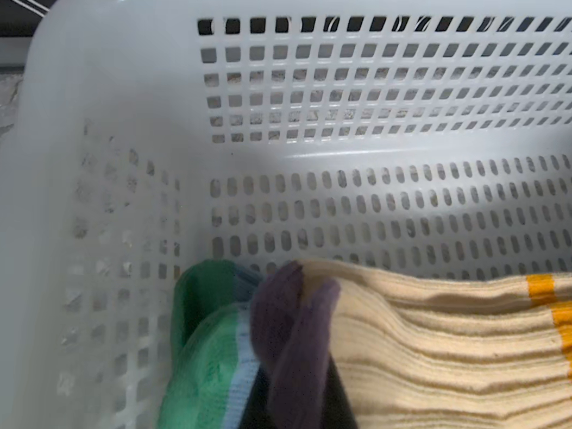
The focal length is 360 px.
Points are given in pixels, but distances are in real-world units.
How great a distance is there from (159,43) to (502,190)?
0.707 feet

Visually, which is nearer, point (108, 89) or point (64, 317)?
point (64, 317)

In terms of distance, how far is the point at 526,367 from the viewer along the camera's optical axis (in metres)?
0.145

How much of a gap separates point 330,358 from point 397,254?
14.0cm

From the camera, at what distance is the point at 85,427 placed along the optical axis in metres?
0.118

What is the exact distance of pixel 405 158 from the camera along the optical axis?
0.224 meters

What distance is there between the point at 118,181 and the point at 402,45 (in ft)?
0.427

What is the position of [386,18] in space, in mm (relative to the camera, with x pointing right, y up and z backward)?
(42, 76, -142)

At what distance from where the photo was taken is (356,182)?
0.220 m

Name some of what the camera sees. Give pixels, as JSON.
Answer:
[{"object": "cream sock", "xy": [438, 365]}]

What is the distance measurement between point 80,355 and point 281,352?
0.067 meters

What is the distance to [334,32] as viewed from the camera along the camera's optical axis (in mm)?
145

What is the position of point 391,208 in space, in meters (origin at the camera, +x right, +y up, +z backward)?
(0.065, 0.004, -0.222)

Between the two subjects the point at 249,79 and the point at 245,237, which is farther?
the point at 245,237

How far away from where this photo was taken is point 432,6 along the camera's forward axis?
0.452ft

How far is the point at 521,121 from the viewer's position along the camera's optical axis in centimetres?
21.9

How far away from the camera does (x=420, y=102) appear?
190 millimetres

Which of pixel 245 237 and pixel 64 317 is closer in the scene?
pixel 64 317
